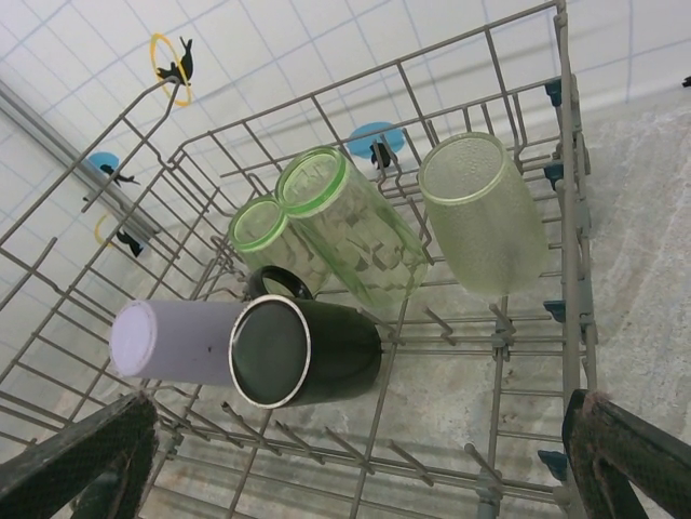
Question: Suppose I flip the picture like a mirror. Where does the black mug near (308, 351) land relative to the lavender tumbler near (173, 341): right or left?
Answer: Left.

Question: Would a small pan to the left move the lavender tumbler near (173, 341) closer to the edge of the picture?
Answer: No.

